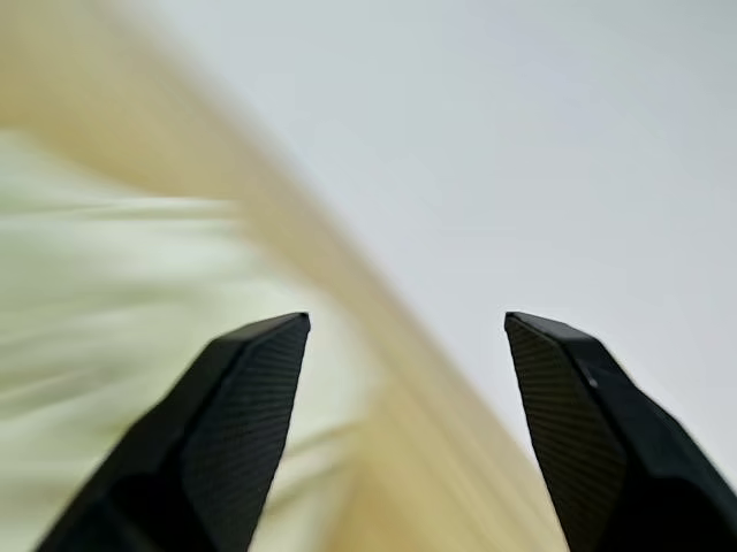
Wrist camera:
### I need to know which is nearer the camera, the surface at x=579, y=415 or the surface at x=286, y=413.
The surface at x=579, y=415 is closer.

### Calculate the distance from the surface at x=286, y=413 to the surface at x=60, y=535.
That's roughly 48 millimetres.

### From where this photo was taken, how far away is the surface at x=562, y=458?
Roughly 69 millimetres.

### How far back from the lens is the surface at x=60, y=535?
43 millimetres or so.

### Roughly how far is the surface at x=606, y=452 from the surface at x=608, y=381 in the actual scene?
The distance is about 12 millimetres.

